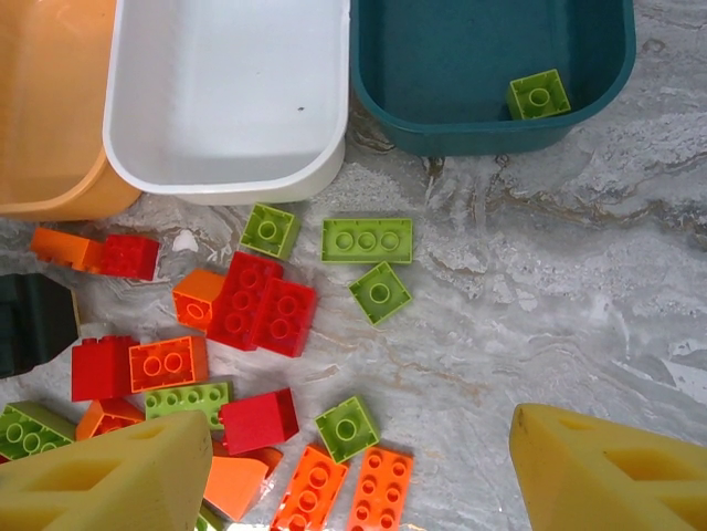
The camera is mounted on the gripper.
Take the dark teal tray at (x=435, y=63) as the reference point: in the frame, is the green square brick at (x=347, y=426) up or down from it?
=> Down.
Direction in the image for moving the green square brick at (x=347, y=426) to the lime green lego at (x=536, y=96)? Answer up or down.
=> Up.
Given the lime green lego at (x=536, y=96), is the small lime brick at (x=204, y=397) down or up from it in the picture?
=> Down.
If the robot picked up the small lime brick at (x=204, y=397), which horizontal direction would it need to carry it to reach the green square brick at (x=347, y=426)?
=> Right.
